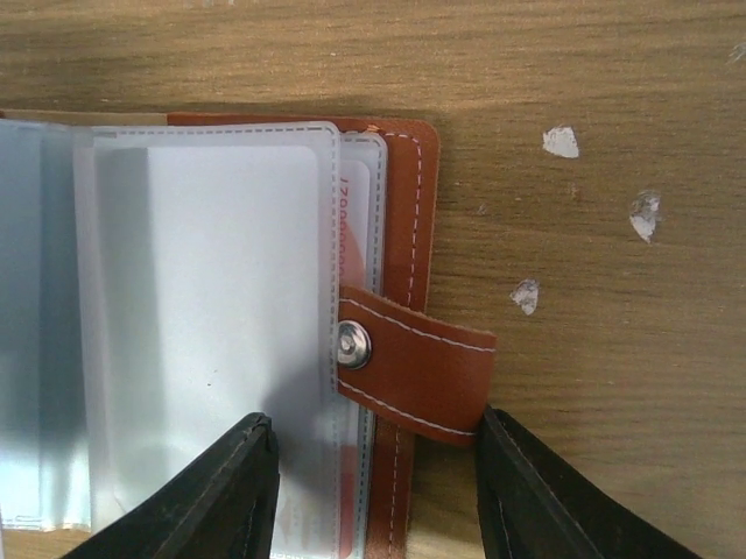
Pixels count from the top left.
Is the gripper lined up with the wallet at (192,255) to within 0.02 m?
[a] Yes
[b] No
b
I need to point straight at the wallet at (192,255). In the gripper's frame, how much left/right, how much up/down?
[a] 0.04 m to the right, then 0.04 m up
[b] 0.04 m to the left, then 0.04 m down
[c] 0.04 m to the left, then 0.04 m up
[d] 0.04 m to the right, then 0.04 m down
c
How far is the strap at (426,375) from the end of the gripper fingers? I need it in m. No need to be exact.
0.02 m.
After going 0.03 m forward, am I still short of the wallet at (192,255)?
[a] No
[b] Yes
a
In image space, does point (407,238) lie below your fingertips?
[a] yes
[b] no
b
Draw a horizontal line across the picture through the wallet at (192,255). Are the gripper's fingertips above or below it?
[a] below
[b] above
a
